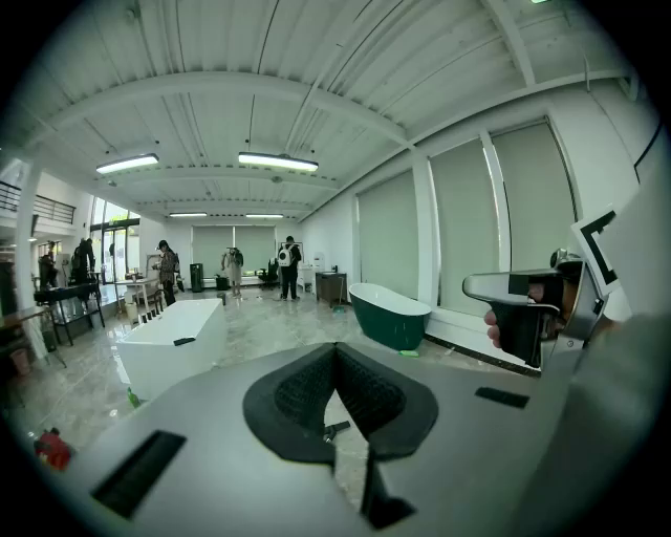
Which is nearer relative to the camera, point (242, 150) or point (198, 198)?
point (242, 150)

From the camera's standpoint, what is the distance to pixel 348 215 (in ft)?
12.201

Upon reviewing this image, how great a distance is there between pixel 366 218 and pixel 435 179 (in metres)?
1.675

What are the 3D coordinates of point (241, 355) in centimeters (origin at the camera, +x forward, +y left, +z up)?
(166.1, 116.3, -111.0)

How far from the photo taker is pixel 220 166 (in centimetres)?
233.3

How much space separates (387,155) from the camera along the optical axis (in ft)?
7.508

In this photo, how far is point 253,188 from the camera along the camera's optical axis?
3564 millimetres

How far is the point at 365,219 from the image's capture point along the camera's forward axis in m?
3.434

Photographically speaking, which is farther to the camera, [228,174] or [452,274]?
[228,174]

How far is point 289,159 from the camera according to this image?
2.072 m

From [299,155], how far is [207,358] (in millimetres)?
3197

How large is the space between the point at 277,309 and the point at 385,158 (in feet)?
12.455

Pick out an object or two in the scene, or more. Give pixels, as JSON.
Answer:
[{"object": "nozzle", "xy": [336, 427]}]

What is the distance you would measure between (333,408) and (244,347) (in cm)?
146.7

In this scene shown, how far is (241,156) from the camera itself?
178.7 centimetres

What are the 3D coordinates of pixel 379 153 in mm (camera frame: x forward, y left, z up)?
(2410, -781, 1998)

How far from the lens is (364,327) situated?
2.233m

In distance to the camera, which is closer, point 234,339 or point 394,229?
point 234,339
